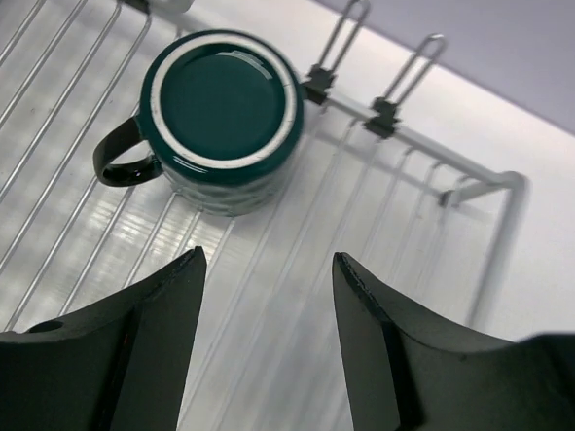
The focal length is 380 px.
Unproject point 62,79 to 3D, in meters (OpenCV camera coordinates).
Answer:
(-0.179, -0.109, 0.298)

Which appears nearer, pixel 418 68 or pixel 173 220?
pixel 173 220

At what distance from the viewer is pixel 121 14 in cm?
31.4

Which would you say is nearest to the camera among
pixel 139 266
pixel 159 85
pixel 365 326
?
pixel 365 326

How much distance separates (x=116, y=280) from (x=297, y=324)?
142 mm

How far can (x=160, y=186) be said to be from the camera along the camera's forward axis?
0.982 ft

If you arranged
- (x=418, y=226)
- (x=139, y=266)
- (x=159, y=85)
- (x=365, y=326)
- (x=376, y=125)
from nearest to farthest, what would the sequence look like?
(x=365, y=326)
(x=159, y=85)
(x=376, y=125)
(x=139, y=266)
(x=418, y=226)

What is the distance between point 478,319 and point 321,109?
8.09 inches

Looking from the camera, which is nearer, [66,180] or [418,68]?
[66,180]

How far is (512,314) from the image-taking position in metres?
0.334

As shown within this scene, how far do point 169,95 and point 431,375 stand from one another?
16.7 cm

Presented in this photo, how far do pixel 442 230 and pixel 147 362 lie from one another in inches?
11.76

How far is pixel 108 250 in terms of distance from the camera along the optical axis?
11.25 inches

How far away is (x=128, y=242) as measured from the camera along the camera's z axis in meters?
0.289

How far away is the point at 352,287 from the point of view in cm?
10.9

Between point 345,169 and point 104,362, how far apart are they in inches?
11.07

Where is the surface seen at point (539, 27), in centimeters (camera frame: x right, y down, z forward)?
(19.0, -14.1, 28.6)

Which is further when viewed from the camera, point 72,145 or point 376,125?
point 72,145

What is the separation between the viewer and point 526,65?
12.66 inches

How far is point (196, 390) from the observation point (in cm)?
28.1

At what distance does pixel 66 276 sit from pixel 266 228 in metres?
0.154

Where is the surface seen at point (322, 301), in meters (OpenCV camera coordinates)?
(0.028, 0.069, 0.307)

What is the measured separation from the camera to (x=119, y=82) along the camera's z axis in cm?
30.6
